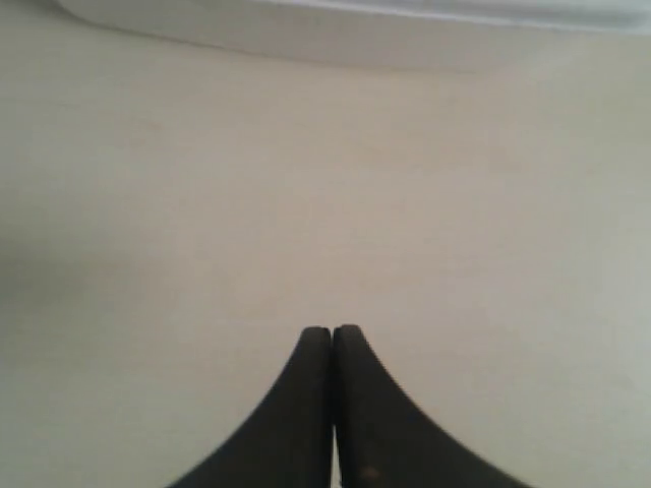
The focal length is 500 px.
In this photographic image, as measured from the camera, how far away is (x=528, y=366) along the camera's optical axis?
0.597 ft

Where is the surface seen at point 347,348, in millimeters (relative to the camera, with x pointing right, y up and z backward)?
(5, -25, -102)

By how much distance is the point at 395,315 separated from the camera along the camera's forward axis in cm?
17.7

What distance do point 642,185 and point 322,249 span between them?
11.7 cm

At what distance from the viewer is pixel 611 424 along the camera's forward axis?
0.186 m

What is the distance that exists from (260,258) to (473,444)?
3.99 inches

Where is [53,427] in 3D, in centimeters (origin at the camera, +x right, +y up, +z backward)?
(-8.9, -6.7, -16.6)

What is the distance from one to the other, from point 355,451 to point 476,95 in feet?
0.457

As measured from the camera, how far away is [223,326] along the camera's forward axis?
171mm

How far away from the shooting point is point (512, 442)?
0.183 m

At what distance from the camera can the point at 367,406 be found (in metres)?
0.081

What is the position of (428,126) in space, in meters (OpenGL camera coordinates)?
(0.036, 0.034, -0.174)

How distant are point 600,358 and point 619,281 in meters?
0.029

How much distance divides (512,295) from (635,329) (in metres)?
0.048

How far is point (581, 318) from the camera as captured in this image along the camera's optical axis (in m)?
0.183

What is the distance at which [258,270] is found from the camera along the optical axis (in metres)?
0.171

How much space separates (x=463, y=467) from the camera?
64mm

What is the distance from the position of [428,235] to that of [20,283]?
0.136 metres
